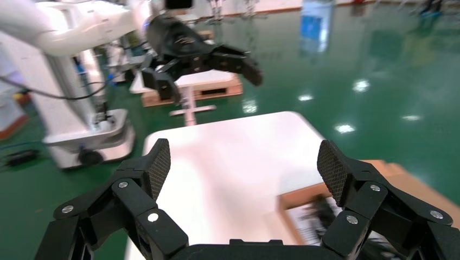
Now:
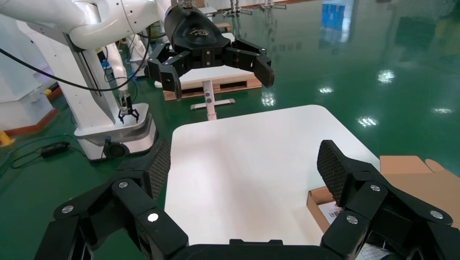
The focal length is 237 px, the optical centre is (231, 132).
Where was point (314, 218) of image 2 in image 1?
[284, 222]
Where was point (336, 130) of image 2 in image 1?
[309, 136]
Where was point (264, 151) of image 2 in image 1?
[239, 156]
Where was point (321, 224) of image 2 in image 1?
[291, 228]
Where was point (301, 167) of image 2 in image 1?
[274, 172]
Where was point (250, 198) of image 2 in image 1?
[222, 203]
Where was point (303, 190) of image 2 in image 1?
[275, 194]
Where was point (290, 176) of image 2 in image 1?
[263, 181]
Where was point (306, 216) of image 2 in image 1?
[278, 221]
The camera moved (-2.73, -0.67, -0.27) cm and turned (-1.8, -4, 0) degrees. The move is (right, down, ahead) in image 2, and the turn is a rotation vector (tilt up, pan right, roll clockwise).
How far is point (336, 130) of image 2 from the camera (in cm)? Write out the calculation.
Match in image 1: (309, 136)
Lens distortion: small
With the camera's turn undone = (309, 136) rotated by (1.8, 4, 0) degrees = (328, 129)
Shift in x = 328 - 336 = -8 px, too small to triangulate
Depth ~ 79.6 cm
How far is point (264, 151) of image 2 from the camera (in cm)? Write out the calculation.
Match in image 1: (239, 156)
Lens distortion: small
With the camera's turn undone = (239, 156) rotated by (1.8, 4, 0) degrees = (256, 149)
Shift in x = 256 - 264 = -8 px, too small to triangulate
Depth ~ 72.8 cm
